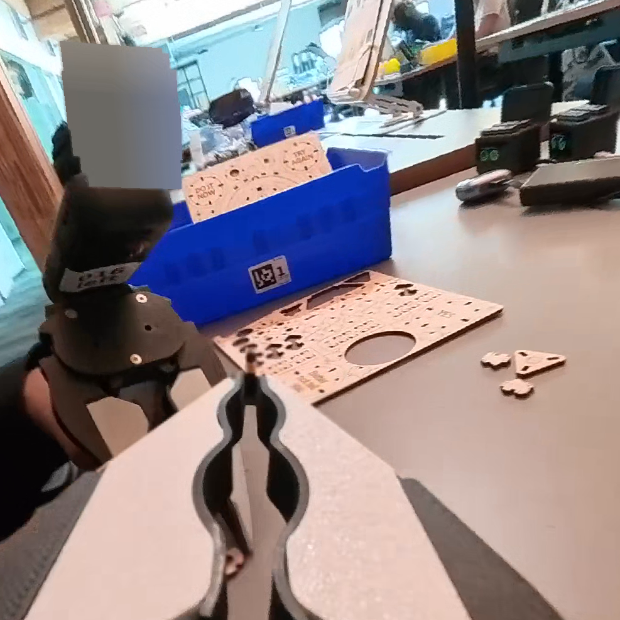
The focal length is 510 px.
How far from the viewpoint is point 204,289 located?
1.751 feet

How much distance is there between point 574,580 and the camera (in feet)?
0.606

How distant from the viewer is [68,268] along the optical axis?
23.9 centimetres

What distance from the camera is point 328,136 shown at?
1.757 metres

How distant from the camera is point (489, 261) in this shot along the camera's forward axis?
0.502 m

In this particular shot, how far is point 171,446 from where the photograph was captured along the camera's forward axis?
9.5 cm
